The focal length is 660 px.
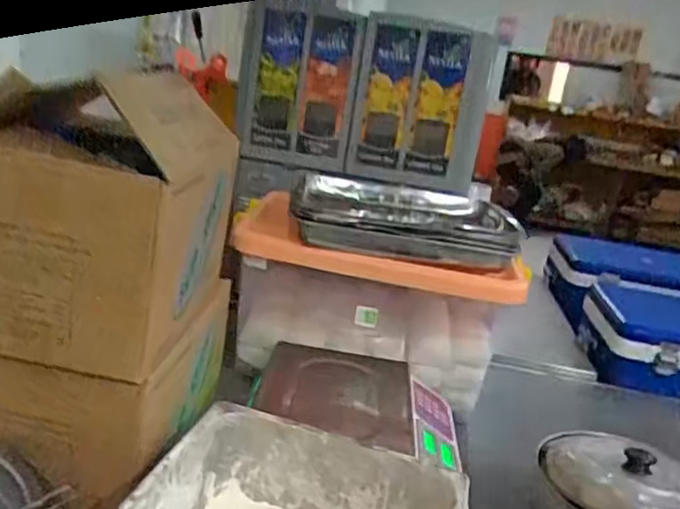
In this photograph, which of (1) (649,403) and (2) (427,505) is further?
(1) (649,403)

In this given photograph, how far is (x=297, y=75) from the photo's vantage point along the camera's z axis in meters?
1.350

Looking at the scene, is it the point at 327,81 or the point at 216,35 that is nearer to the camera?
the point at 327,81

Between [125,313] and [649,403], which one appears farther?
[649,403]

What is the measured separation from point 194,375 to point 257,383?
24.7 centimetres

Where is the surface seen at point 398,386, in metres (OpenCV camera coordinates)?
(0.094, 0.213, 1.072)

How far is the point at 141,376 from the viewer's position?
698 millimetres

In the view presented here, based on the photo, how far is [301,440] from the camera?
32.70 inches

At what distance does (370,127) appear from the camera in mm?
1319

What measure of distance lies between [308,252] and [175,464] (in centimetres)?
44.2

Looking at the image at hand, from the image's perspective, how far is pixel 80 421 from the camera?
0.736m

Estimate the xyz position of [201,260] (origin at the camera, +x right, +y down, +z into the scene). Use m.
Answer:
(-0.180, 0.007, 0.845)

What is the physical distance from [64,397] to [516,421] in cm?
92.2

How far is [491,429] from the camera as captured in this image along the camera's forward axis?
1336 millimetres

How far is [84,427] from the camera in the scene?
29.17 inches

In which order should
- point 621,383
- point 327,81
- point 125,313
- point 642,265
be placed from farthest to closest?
point 642,265
point 621,383
point 327,81
point 125,313

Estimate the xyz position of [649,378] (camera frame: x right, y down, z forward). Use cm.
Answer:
(65.7, 26.4, 144.2)

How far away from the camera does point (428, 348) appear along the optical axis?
4.143ft

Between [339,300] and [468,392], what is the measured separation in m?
0.289

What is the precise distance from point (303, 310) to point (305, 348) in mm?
130

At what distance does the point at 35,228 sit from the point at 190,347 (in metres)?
0.334

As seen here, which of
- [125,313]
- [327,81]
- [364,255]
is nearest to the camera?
[125,313]

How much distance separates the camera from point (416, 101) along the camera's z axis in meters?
1.266
